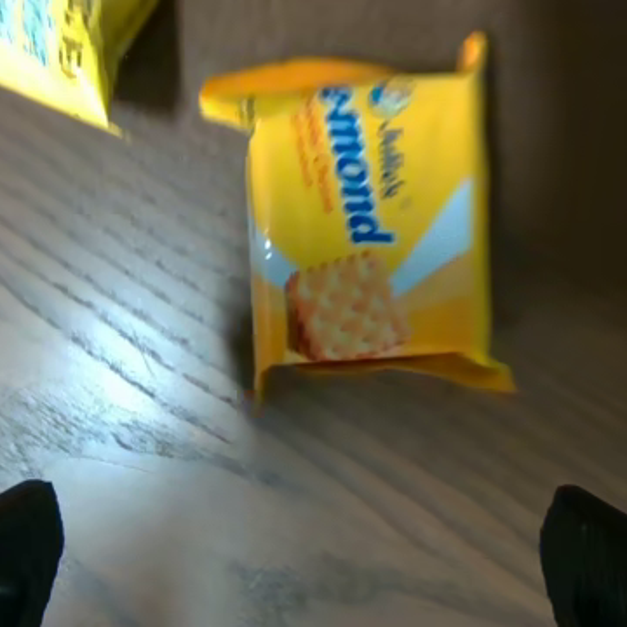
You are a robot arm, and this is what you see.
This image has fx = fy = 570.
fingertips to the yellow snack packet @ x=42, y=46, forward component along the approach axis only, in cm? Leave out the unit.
5.0
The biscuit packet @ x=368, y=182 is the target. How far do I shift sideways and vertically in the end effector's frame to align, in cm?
1.5 to the right, 4.6 up
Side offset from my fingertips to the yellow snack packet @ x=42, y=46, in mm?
49 to the left
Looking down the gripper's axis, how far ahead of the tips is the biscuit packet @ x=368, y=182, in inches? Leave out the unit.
1.7
